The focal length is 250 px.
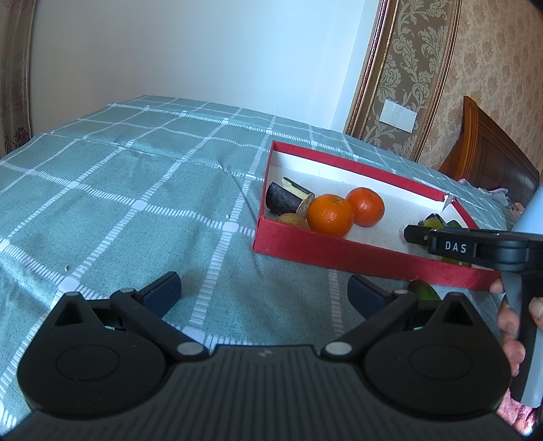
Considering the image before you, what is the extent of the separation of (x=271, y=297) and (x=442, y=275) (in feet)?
0.54

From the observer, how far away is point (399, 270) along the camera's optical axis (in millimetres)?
187

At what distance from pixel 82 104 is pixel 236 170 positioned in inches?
30.98

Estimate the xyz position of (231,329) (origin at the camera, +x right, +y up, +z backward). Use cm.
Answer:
(-1.9, -6.7, -13.5)

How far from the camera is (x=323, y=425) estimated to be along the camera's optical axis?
0.114 feet

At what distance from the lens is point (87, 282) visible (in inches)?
5.10

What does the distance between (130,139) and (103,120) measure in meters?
0.13

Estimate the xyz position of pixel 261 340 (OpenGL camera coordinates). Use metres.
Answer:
(-0.002, -0.072, -0.133)

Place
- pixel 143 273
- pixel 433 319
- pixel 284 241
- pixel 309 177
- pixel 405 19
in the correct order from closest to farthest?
pixel 433 319
pixel 143 273
pixel 284 241
pixel 309 177
pixel 405 19

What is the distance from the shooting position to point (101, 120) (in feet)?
1.22

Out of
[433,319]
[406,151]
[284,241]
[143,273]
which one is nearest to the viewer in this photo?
[433,319]

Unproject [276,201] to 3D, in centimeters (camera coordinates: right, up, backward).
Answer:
(1.0, 1.2, -22.3)

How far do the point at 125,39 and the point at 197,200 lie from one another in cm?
76.4

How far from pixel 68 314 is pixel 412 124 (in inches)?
42.35

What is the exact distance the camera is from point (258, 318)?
0.475 ft

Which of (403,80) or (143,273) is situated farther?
(403,80)

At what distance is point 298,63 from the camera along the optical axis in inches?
28.96

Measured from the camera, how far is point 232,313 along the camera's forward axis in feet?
0.47

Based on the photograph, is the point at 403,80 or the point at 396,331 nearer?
the point at 396,331

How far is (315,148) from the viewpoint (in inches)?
17.92

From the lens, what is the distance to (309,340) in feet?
0.45

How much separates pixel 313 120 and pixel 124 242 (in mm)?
829

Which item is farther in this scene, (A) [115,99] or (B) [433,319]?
(A) [115,99]
